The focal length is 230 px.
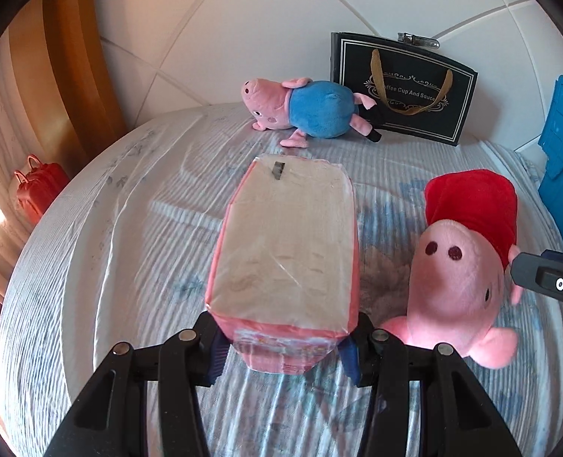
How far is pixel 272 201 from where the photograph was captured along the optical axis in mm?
92

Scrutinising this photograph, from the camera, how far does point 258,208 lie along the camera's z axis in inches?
3.54

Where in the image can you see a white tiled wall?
(266,30)

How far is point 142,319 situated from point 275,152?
0.276m

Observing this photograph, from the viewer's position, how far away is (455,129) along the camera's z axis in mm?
325

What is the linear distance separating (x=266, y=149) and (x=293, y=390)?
312 millimetres

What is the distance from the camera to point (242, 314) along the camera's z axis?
0.069m

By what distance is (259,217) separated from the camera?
0.087 metres

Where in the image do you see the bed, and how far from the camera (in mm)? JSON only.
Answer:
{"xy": [107, 242], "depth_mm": 235}

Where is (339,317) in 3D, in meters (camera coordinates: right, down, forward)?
(0.019, 0.029, 0.068)

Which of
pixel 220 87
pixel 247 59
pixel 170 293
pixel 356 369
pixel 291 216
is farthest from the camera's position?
pixel 220 87

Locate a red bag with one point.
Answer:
[39,189]

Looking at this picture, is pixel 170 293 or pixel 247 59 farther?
pixel 247 59

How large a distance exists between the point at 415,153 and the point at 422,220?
0.161 metres

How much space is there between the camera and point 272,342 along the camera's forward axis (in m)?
0.079

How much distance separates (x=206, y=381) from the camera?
63 mm

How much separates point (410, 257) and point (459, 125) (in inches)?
13.40

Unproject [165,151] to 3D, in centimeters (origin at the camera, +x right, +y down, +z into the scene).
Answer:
(-21.0, -14.2, 36.3)

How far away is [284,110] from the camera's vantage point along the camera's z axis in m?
0.313

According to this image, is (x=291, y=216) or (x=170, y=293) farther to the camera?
(x=170, y=293)
